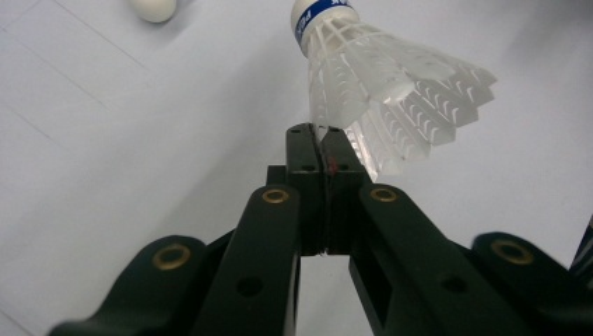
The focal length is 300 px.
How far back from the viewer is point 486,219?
0.328m

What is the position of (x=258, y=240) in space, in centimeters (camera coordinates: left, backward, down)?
(0.8, -6.5, 1.5)

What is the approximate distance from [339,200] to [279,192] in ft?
0.060

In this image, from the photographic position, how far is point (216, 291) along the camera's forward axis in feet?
0.172

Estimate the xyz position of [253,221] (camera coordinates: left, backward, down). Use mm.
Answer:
(10, -71, 13)

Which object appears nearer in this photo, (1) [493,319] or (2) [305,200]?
(1) [493,319]

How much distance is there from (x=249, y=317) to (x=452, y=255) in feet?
0.134

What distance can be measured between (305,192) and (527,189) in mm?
367

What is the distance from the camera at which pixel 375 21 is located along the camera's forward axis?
0.349 meters

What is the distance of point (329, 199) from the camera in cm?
8.9

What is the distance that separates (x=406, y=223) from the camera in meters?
0.070

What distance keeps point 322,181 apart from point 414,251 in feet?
0.119

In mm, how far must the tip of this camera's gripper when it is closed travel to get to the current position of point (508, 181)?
331

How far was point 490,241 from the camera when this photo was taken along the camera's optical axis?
66mm

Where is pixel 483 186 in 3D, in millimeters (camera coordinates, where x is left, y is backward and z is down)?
(-205, -332, 21)

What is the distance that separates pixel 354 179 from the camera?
8.8 cm

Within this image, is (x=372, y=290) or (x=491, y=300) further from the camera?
(x=372, y=290)

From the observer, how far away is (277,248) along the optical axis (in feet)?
0.206

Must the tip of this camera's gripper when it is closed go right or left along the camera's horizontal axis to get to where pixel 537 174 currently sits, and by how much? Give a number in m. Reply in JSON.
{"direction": "right", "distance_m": 0.276}

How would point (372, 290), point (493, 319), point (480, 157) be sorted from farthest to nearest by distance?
point (480, 157) → point (372, 290) → point (493, 319)

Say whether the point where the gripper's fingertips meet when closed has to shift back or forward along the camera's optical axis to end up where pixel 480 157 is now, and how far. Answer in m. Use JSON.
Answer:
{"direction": "forward", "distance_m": 0.229}

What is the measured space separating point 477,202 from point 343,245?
0.298 metres

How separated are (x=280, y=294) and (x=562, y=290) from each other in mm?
51

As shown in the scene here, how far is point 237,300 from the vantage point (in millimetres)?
51

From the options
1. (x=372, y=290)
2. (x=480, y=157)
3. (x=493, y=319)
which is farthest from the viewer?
(x=480, y=157)

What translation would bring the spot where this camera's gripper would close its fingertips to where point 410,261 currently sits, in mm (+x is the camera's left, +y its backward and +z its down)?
(-17, 49, 23)

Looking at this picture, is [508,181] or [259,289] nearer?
[259,289]
